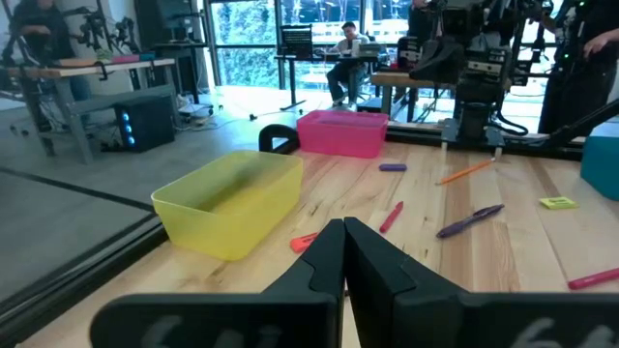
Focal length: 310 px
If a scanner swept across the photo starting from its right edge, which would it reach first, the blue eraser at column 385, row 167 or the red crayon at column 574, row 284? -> The red crayon
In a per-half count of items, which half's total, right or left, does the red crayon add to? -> Right
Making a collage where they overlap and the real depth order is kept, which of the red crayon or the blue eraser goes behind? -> The blue eraser
